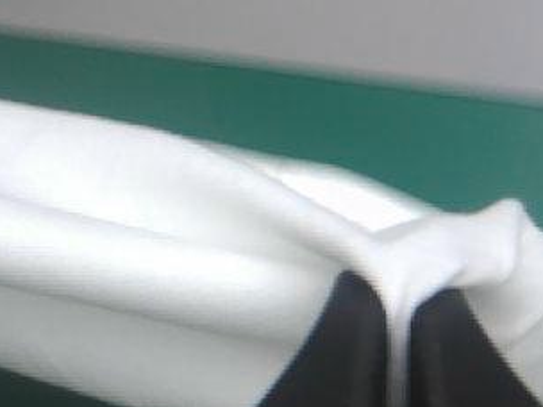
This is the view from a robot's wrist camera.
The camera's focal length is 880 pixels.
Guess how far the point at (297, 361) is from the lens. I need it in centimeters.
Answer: 9.6cm or so.
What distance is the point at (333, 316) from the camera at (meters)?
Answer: The point at (333, 316) sits about 0.105m away.
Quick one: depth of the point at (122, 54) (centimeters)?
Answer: Estimated at 54.0cm.
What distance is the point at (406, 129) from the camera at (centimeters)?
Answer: Roughly 45.2cm.
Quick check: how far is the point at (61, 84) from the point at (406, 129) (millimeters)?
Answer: About 216mm apart.
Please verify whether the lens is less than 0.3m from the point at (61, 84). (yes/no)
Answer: No.
